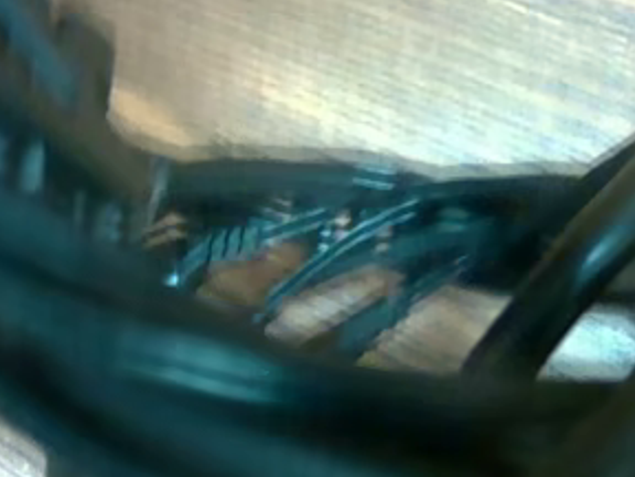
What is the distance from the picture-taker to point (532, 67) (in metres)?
0.214

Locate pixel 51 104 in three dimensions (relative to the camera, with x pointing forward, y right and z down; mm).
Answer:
(96, -34, -17)

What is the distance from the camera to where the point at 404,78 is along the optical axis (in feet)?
0.716

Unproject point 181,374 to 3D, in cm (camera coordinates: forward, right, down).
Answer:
(9.0, -1.7, 1.7)

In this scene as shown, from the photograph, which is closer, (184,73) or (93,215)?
(93,215)

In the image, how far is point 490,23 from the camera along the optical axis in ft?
0.718

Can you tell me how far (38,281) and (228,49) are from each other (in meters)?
0.149

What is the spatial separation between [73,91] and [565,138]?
15.0 cm

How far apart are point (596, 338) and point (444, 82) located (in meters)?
0.088

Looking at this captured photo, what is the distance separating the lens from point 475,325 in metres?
0.198

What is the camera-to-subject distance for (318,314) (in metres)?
0.204

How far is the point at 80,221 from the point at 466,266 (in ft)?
0.411

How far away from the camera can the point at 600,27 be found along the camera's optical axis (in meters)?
0.214

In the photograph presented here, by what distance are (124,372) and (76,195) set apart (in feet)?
0.080

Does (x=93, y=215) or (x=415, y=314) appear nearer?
(x=93, y=215)

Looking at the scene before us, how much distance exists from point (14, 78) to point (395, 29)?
15.1cm

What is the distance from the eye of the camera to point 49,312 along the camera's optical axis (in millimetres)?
93

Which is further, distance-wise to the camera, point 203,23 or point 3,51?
point 203,23

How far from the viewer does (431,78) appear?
0.713 feet

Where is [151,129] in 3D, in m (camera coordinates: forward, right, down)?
(0.224, -0.050, -0.033)

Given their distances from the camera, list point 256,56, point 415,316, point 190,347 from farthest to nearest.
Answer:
1. point 256,56
2. point 415,316
3. point 190,347

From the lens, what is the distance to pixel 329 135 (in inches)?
8.53

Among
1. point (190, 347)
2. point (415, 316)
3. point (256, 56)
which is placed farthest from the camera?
point (256, 56)
